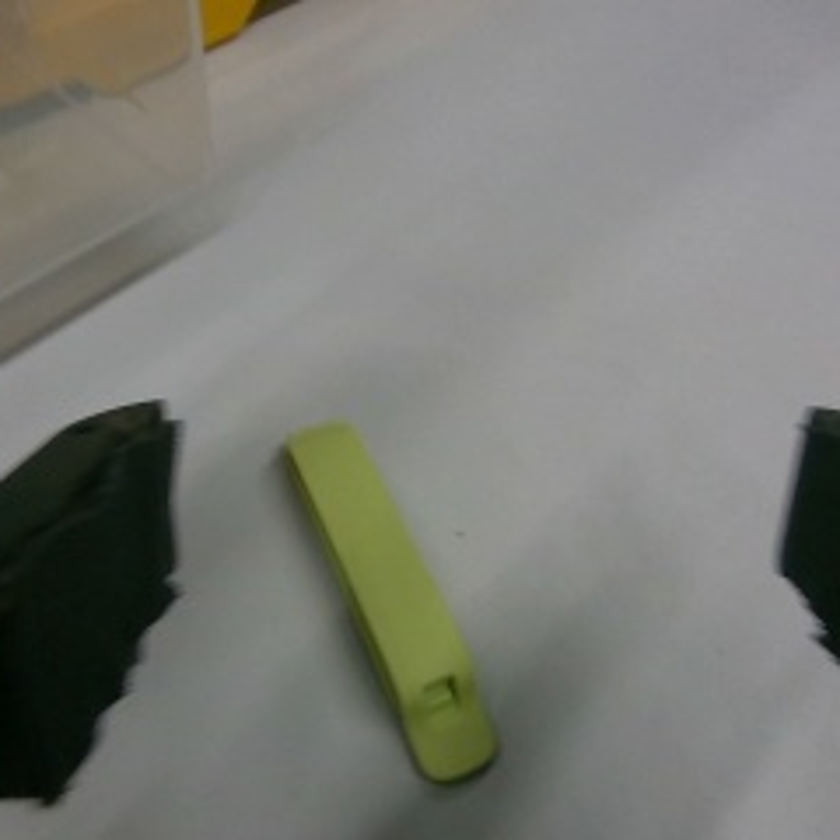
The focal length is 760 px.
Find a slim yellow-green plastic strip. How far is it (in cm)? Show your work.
Position in the image: (390, 593)
Edges: (321, 426), (471, 776)
Size in the image = √((471 − 321)² + (776 − 426)²) = 381 px
True size ≈ 6.5 cm
Depth = focal length × true size ÷ size in the image = 760 × 6.5 ÷ 381 = 13.0 cm
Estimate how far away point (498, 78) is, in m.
0.224
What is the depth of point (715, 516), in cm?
15.2
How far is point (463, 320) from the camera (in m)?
0.172
